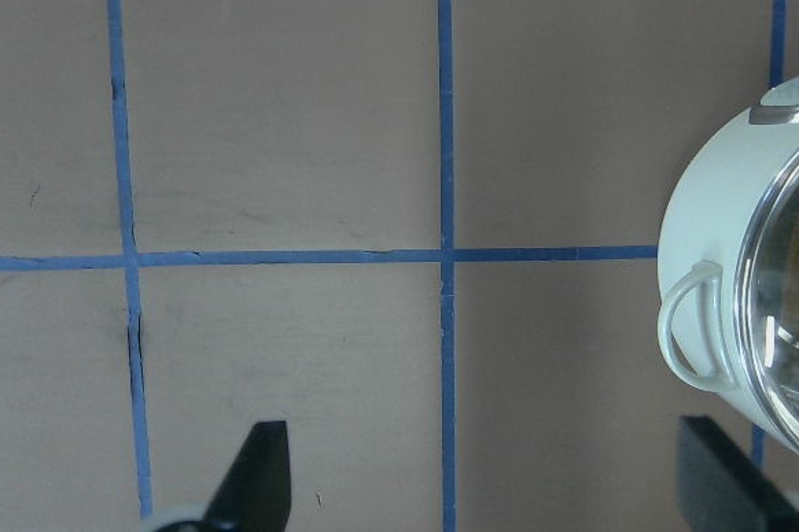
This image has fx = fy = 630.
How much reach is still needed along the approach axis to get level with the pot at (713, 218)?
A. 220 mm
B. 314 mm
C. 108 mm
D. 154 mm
A. 220 mm
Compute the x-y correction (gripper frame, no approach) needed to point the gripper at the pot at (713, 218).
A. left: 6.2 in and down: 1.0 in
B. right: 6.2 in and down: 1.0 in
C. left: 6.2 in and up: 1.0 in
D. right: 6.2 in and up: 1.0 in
D. right: 6.2 in and up: 1.0 in
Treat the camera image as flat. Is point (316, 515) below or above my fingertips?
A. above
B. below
B. below
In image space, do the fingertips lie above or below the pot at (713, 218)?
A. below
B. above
A. below
